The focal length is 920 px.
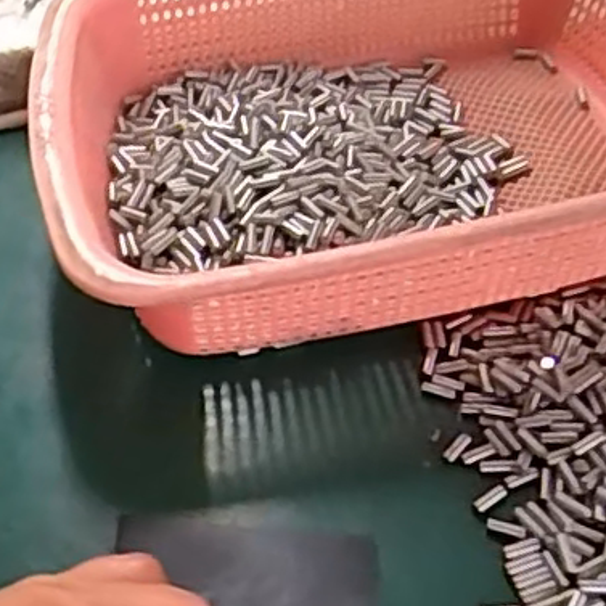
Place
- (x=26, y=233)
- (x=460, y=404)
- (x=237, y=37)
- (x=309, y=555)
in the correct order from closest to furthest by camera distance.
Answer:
(x=309, y=555) < (x=460, y=404) < (x=26, y=233) < (x=237, y=37)

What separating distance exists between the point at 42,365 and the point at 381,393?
137 mm

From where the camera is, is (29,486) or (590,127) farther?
(590,127)

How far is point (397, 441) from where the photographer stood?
35.9 cm

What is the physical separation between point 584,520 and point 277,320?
129 mm

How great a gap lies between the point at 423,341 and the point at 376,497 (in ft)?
0.229

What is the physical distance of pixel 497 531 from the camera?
333 millimetres

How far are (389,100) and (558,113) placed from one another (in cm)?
8.7

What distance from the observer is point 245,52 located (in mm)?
475

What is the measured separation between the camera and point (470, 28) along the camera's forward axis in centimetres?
50.0

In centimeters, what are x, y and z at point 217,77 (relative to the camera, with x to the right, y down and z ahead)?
(-4.4, -11.7, 47.2)

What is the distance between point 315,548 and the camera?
330 millimetres

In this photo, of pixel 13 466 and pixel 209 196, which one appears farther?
pixel 209 196

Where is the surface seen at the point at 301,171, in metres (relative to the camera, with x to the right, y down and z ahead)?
(-0.001, -0.057, 0.394)

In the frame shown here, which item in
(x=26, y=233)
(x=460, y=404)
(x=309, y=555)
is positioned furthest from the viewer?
(x=26, y=233)

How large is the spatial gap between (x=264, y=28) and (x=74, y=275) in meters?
0.214

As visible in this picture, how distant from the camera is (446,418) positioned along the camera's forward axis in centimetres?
36.3

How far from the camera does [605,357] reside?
0.360m

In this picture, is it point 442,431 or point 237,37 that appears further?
point 237,37

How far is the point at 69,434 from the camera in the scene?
0.361 meters

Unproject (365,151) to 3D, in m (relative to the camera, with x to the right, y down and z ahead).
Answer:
(0.029, -0.069, 0.416)

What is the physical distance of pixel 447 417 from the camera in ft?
1.194
